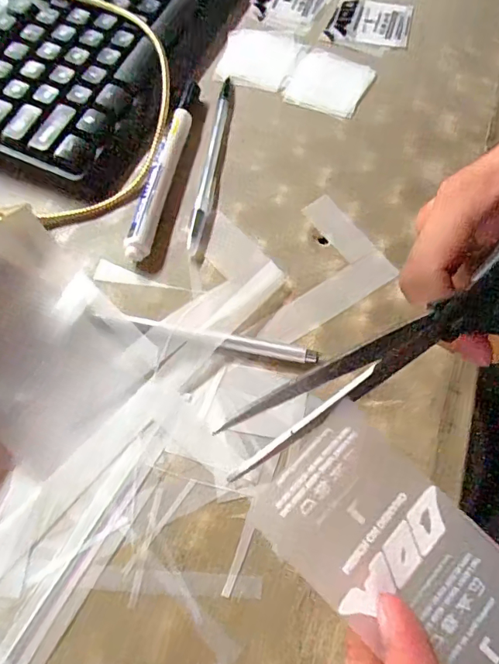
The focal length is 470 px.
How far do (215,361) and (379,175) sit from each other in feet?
0.551

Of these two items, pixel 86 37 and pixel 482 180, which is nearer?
pixel 482 180

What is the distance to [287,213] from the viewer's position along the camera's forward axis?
29.4 centimetres

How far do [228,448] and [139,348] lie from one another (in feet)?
0.235

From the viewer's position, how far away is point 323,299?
0.875 ft

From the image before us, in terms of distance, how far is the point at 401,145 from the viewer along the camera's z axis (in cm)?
31.5

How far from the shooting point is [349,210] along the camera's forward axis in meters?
0.294

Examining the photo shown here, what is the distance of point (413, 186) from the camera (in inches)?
11.74

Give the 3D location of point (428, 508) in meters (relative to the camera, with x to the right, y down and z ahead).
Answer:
(0.057, 0.056, 0.148)

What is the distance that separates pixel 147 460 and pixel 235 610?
7.7cm

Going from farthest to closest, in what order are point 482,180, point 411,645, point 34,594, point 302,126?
point 302,126
point 34,594
point 482,180
point 411,645

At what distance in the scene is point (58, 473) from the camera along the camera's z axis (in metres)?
0.228

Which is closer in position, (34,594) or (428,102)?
(34,594)

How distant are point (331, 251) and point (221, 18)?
0.717 ft

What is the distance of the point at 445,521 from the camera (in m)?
0.148

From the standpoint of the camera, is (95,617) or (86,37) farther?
(86,37)

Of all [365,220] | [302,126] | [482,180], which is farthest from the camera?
[302,126]

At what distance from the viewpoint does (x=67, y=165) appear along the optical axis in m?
0.289

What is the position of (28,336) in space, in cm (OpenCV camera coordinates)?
(-11.4, 0.2, 24.0)

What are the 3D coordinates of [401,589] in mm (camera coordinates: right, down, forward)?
(46, 77, 140)

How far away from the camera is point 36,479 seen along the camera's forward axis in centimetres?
22.6

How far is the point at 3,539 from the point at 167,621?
8.4 centimetres

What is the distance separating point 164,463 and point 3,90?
26.2cm
